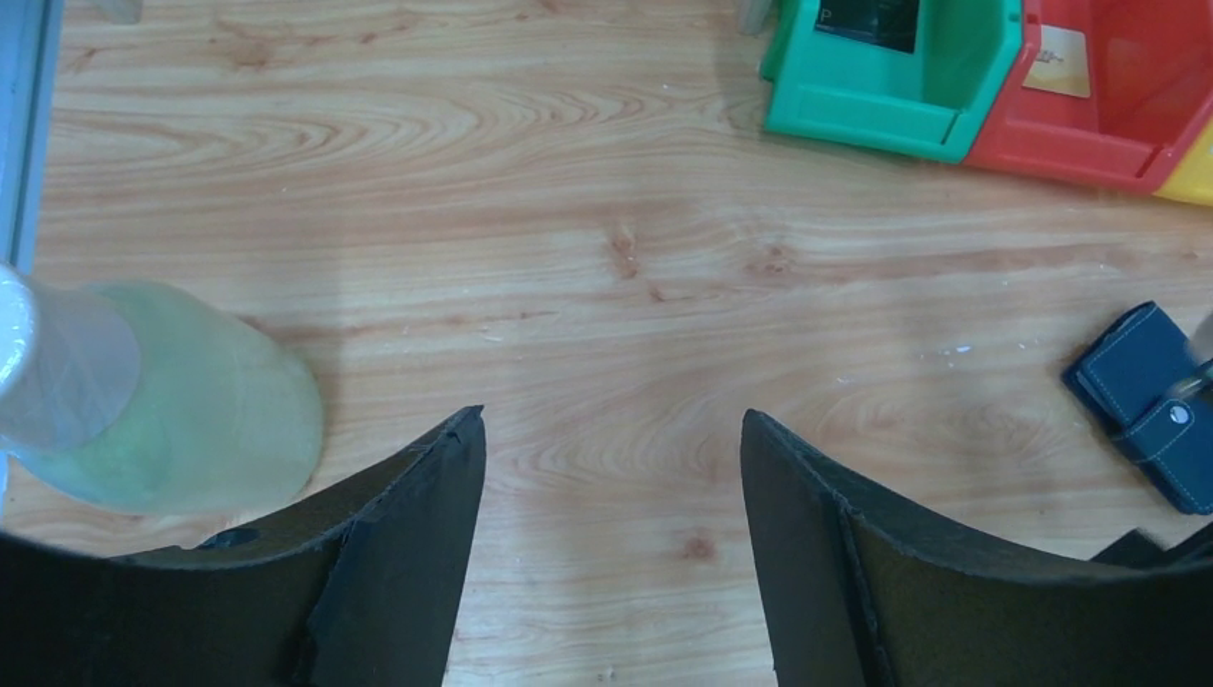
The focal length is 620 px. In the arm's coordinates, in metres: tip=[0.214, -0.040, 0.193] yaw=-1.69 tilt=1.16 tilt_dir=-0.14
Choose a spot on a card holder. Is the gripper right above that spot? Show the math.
Card holder: pixel (1122, 378)
Going straight down, the gripper lands at: (590, 475)
Offset right in the image ~ 0.300 m
Offset up in the image ~ 0.058 m
Image right, in the arm's axes = (cos(yaw), sin(yaw)) = (cos(-1.69), sin(-1.69)) = (-0.119, -0.993)
Image up, in the arm's axes = (-sin(yaw), cos(yaw)) = (0.993, -0.119)
Move = offset right * image right + offset up * image up = 0.300 * (-0.119, -0.993) + 0.058 * (0.993, -0.119) = (0.022, -0.305) m
New position = tip + move = (0.214, -0.040) + (0.022, -0.305) = (0.236, -0.345) m
Length of the move = sqrt(0.022**2 + (-0.305)**2) = 0.306 m
Lined up (within 0.02 m)? 0.306 >= 0.02, so no
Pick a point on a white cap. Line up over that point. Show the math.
White cap: pixel (69, 347)
Going straight down, the gripper lands at: (590, 475)
Offset right in the image ~ -0.144 m
Offset up in the image ~ 0.019 m
Image right, in the arm's axes = (cos(yaw), sin(yaw)) = (cos(-1.69), sin(-1.69)) = (-0.119, -0.993)
Image up, in the arm's axes = (-sin(yaw), cos(yaw)) = (0.993, -0.119)
Move = offset right * image right + offset up * image up = -0.144 * (-0.119, -0.993) + 0.019 * (0.993, -0.119) = (0.036, 0.141) m
New position = tip + move = (0.214, -0.040) + (0.036, 0.141) = (0.250, 0.101) m
Length of the move = sqrt(0.036**2 + 0.141**2) = 0.146 m
Lined up already (within 0.02 m)? 0.146 >= 0.02, so no
